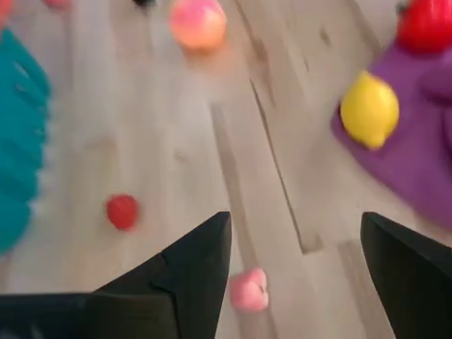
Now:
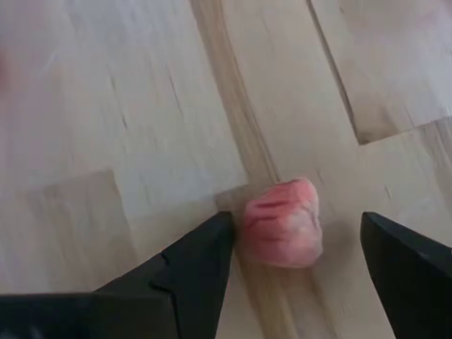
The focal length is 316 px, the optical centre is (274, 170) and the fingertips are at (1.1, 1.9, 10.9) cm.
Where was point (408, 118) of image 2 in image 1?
[331, 239]
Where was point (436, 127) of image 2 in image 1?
[346, 244]
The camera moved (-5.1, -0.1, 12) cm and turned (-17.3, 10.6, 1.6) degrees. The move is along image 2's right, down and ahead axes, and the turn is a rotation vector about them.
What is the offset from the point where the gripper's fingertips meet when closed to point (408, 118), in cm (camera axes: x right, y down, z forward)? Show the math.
Same point in image 1: (331, 239)
Lens distortion: small
Without the rotation = (331, 239) rotated by (17.3, -10.6, -1.6) degrees = (272, 141)
Parallax in x = 272 - 408 = -136 px
Pixels from centre = 272 - 274 = -2 px
Depth = (focal length * move right - pixels from centre * move ahead) / parallax = (316 * (-5.1) - (-2) * 12) / (-136) = (-1611.6 - (-24)) / (-136) = -1587.6 / (-136) = 11.7 cm
Right of the camera = (x - centre x) * depth / focal length = (408 - 274) * 11.7 / 316 = 5.0 cm
Down from the camera = (y - centre y) * depth / focal length = (118 - 170) * 11.7 / 316 = -1.9 cm
From the fingertips = (right, down, depth) - fingertips = (5.0, -1.9, 11.7) - (1.1, 1.9, 10.9) = (3.9, -3.8, 0.8) cm
Between the fingers? no
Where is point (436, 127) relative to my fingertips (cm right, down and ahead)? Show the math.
Same point in image 1: (346, 244)
Lens distortion: small
Without the rotation = (346, 244) rotated by (17.3, -10.6, -1.6) degrees = (286, 145)
Parallax in x = 286 - 436 = -150 px
Pixels from centre = 286 - 274 = 12 px
Depth = (focal length * move right - pixels from centre * move ahead) / parallax = (316 * (-5.1) - 12 * 12) / (-150) = (-1611.6 - 144) / (-150) = -1755.6 / (-150) = 11.7 cm
Right of the camera = (x - centre x) * depth / focal length = (436 - 274) * 11.7 / 316 = 6.0 cm
Down from the camera = (y - centre y) * depth / focal length = (127 - 170) * 11.7 / 316 = -1.6 cm
From the fingertips = (right, down, depth) - fingertips = (6.0, -1.6, 11.7) - (1.1, 1.9, 10.9) = (4.9, -3.5, 0.8) cm
Between the fingers? no
